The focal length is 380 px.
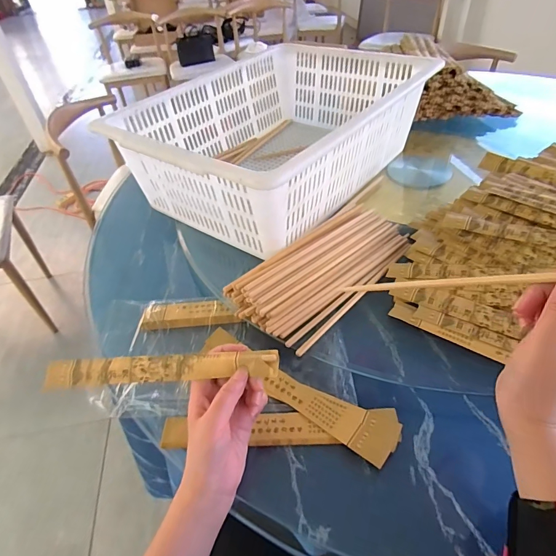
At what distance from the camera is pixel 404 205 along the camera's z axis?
2.751 feet

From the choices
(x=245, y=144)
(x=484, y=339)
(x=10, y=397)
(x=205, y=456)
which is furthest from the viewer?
(x=10, y=397)

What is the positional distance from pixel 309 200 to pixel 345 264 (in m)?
0.106

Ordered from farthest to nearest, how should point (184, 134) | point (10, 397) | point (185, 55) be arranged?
1. point (185, 55)
2. point (10, 397)
3. point (184, 134)

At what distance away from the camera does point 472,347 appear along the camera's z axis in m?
0.429

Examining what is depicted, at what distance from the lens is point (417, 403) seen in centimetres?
43.4

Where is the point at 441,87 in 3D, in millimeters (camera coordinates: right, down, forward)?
(340, -397, 784)

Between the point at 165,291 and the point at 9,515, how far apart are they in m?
0.915

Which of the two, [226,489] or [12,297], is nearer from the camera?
[226,489]

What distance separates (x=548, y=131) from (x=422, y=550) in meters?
2.014

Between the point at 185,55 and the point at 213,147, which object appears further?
the point at 185,55

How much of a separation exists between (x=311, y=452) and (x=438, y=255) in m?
0.297

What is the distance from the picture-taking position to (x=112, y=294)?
583mm

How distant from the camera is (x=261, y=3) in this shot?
6.917 ft

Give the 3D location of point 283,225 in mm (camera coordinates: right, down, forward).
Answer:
(7, -72, 514)

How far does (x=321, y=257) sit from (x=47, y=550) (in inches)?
41.98

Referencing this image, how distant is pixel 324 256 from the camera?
0.519 m

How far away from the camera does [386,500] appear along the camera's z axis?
1.222ft

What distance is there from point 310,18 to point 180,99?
2.065m

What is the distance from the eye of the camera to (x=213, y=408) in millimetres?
357

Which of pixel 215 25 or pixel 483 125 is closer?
pixel 483 125

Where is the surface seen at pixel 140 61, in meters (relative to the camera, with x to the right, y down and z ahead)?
(-0.747, -1.174, 2.049)

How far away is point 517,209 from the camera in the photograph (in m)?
0.486
